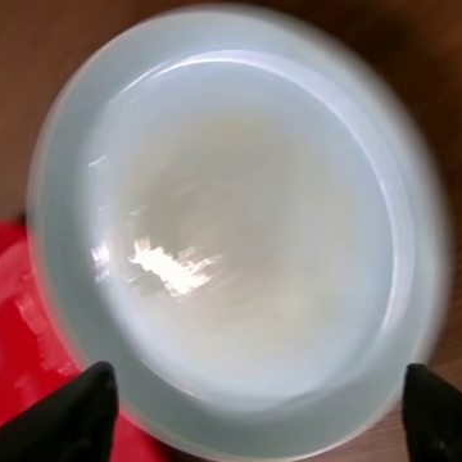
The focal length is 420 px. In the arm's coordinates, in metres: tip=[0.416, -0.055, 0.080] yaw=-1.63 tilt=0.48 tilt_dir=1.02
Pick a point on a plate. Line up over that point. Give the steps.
Plate: pixel (239, 222)
Where the gripper would land: (345, 279)
Gap right in the picture ~ -0.047 m
Gap up in the picture ~ 0.019 m
Picture right, in the arm's axes = (cos(yaw), sin(yaw)) = (cos(-1.63), sin(-1.63)) = (-0.059, -0.998)
Picture up, in the arm's axes = (-sin(yaw), cos(yaw)) = (0.998, -0.059)
Move = gap right * picture right + gap up * picture up = -0.047 * (-0.059, -0.998) + 0.019 * (0.998, -0.059) = (0.022, 0.046) m
New position = tip + move = (0.416, -0.055) + (0.022, 0.046) = (0.438, -0.009) m
Distance to move = sqrt(0.022**2 + 0.046**2) = 0.051 m
Already lined up (within 0.02 m)? 0.051 >= 0.02, so no
